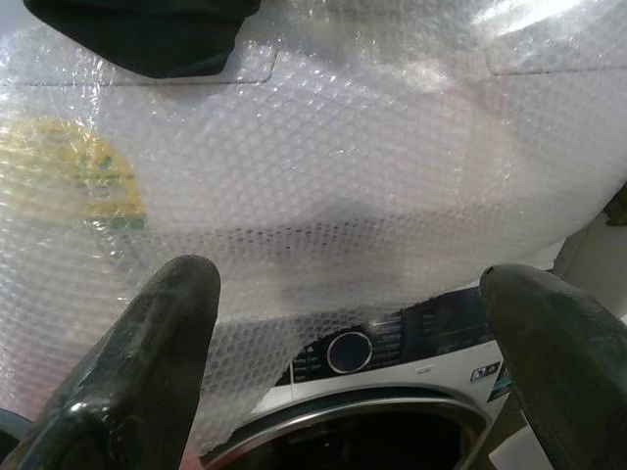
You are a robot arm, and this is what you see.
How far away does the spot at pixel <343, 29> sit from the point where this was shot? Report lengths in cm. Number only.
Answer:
21.7
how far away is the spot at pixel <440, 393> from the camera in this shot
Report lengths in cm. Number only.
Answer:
47.7
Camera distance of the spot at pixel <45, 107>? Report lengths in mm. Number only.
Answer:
196
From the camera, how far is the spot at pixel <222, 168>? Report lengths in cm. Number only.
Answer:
23.5
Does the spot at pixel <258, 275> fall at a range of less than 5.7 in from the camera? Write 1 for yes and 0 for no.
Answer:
0
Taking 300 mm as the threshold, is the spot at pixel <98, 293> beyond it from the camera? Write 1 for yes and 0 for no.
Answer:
0
